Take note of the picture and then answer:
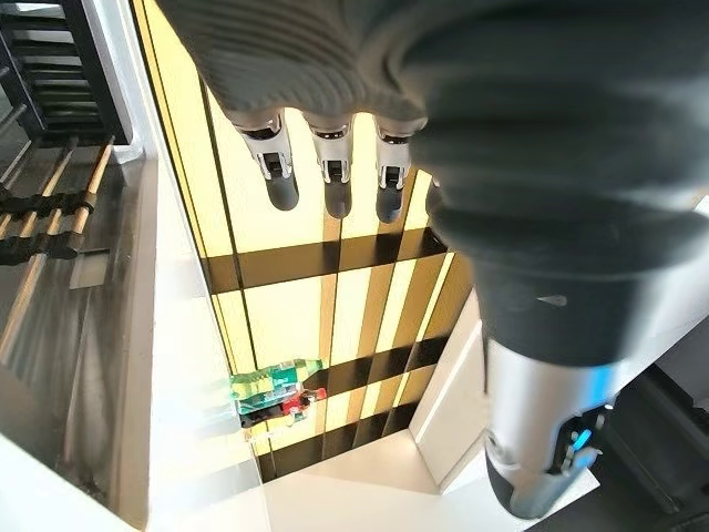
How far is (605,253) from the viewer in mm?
57

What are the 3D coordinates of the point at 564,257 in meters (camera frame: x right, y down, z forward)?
(0.035, -0.005, 0.060)

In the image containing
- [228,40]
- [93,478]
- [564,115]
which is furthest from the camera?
[93,478]

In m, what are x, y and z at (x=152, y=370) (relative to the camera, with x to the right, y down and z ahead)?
(-0.119, 0.048, 0.197)

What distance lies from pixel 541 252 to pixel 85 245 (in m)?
0.331

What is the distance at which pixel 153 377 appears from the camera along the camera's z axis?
0.642 feet

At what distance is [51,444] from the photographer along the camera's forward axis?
16.0cm

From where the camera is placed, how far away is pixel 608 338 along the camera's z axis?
67 mm

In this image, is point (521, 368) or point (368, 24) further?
point (521, 368)

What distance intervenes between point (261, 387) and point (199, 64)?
0.795 metres

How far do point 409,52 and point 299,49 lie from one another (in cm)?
2.7

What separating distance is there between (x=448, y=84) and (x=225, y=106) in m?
0.069

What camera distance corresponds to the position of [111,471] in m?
0.157

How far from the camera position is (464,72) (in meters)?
0.052

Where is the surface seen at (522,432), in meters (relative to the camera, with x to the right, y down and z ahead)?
(0.044, 0.040, 0.095)

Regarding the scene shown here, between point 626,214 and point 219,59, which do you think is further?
point 219,59

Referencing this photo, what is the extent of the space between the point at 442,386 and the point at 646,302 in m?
1.223

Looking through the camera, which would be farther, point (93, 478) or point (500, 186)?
point (93, 478)

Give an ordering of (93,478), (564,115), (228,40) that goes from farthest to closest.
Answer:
(93,478)
(228,40)
(564,115)

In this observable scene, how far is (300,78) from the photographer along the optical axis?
0.079 meters

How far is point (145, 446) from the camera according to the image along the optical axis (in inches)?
6.54

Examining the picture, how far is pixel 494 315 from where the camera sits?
7.9cm
